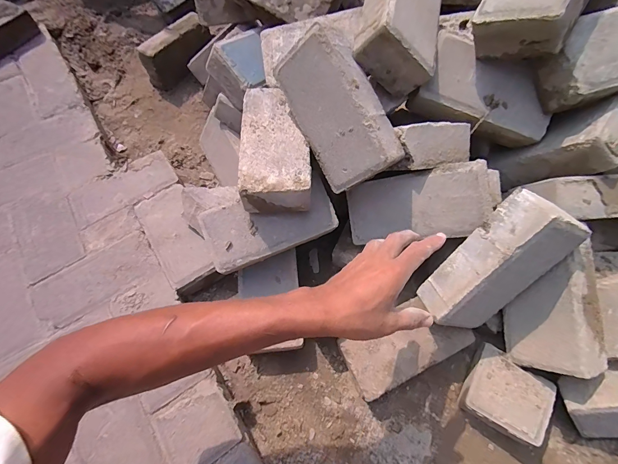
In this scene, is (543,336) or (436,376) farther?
(436,376)

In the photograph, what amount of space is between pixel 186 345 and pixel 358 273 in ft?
0.558

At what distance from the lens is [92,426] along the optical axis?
461 mm

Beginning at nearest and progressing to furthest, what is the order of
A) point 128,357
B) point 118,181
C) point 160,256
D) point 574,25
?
1. point 128,357
2. point 574,25
3. point 160,256
4. point 118,181

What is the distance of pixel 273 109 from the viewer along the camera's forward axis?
513mm

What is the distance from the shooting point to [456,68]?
47.0cm

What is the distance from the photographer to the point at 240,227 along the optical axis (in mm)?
498

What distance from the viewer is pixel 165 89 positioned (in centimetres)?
83.3

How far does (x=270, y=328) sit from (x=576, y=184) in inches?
18.43

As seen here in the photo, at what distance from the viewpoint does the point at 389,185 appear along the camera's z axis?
1.635 feet

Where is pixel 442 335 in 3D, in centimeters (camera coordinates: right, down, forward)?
(21.7, 16.7, 51.7)

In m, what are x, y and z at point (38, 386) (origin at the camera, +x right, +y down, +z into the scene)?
(-0.199, 0.113, 0.234)

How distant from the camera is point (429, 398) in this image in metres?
0.534

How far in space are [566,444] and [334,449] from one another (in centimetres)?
36.1

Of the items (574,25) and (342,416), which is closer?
(574,25)

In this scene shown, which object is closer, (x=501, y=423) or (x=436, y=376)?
(x=501, y=423)

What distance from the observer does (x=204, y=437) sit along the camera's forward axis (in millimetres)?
458

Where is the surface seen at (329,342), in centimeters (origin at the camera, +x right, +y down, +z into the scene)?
(3.7, 19.9, 57.2)

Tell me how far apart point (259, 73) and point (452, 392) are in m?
0.651

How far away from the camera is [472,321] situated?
48.4 centimetres

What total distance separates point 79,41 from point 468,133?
1098 millimetres

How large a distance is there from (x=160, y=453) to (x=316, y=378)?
252mm

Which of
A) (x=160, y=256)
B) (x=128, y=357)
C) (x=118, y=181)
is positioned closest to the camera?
(x=128, y=357)
